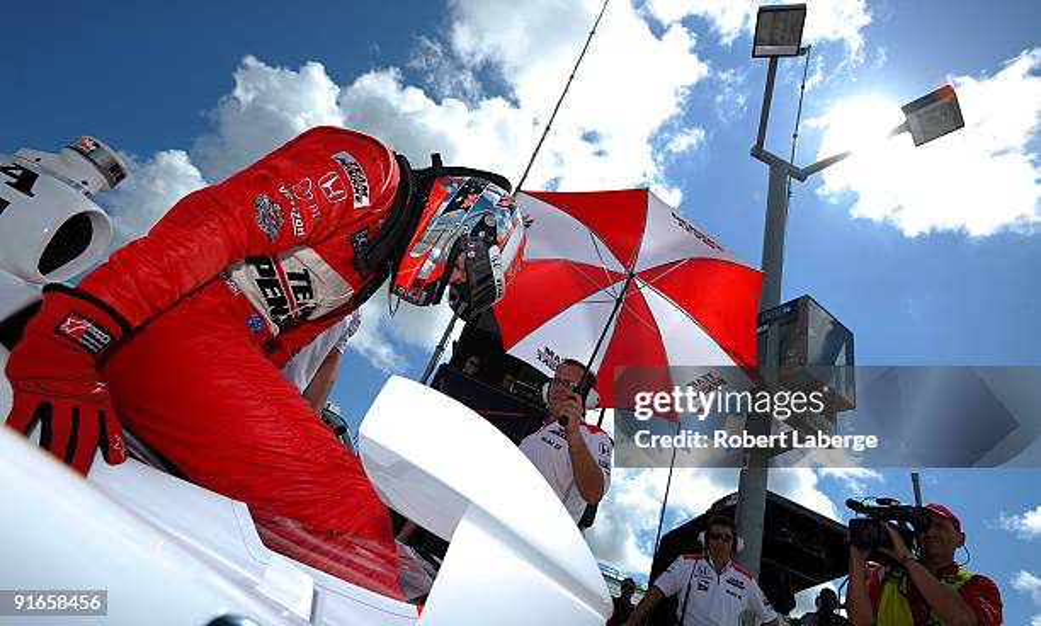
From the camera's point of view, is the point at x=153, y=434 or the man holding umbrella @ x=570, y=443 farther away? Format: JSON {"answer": "man holding umbrella @ x=570, y=443"}
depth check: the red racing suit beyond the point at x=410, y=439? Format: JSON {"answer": true}
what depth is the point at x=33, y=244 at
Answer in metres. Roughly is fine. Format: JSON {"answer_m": 1.7}
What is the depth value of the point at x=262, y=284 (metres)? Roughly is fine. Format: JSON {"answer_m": 1.9}
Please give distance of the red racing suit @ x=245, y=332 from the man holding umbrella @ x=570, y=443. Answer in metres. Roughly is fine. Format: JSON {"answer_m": 1.8}
